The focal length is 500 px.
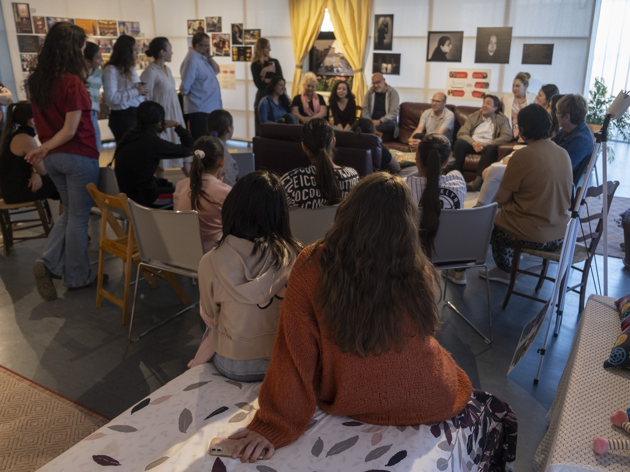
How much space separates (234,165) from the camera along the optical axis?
373cm

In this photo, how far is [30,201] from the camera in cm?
409

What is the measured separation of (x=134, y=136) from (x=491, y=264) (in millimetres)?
2967

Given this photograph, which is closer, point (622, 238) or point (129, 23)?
point (622, 238)

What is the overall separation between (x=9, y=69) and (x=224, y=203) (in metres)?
7.54

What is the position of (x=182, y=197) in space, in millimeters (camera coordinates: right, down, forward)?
(-801, -237, 3040)

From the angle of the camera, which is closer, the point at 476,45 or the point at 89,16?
the point at 476,45

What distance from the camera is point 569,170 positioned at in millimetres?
3073

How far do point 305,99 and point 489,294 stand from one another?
4692 mm

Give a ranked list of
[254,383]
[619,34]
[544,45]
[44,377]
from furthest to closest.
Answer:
[619,34], [544,45], [44,377], [254,383]

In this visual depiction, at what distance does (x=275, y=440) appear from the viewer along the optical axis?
1.40m

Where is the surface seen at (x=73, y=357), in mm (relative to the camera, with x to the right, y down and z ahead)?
(-1354, 684, 2817)

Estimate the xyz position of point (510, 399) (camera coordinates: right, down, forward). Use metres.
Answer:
(0.97, 0.81, 2.46)

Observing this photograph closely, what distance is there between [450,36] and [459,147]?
222 cm

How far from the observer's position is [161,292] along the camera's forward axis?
3.62 metres

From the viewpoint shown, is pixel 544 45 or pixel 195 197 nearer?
pixel 195 197

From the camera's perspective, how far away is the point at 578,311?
332cm

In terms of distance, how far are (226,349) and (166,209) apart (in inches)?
84.5

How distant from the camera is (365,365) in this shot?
1.43m

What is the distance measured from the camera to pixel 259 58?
7.20 metres

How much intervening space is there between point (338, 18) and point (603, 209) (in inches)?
261

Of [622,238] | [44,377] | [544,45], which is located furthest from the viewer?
[544,45]

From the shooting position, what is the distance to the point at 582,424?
1644 mm
